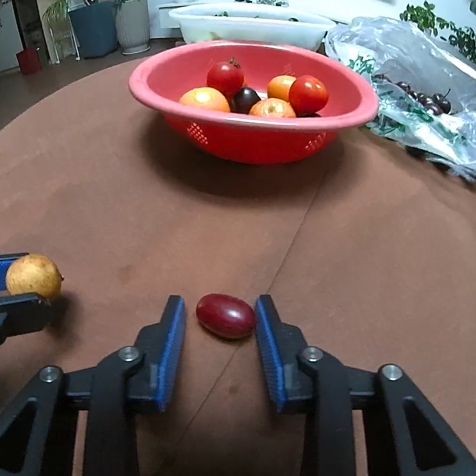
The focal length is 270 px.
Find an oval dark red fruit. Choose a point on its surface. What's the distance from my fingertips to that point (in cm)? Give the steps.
Where the fingertips would meet: at (221, 309), depth ≈ 12.9 cm
Oval dark red fruit: at (226, 315), depth ≈ 11.2 cm
Ahead = object depth − fingertip depth = 11.2 − 12.9 = -1.7 cm
Right of the fingertips ≈ 0.2 cm
Down from the fingertips ≈ -0.2 cm
Straight-line distance = √(ahead² + right² + down²) = √((-1.7)² + 0.2² + (-0.2)²) = 1.7 cm
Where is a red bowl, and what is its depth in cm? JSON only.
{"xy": [159, 81], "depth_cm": 19.9}
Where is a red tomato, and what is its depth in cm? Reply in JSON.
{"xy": [307, 93], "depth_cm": 17.4}
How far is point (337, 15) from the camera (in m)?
1.28
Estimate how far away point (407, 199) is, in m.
0.18
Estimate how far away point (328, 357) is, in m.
0.08
